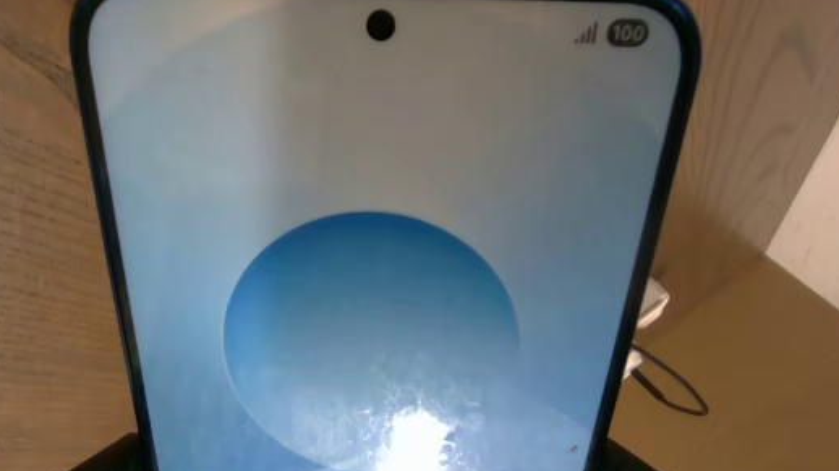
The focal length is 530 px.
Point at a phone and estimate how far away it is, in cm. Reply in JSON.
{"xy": [386, 156], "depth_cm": 6.6}
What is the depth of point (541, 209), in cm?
6.8
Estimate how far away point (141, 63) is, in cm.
6.3
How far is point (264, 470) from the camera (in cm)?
8.7
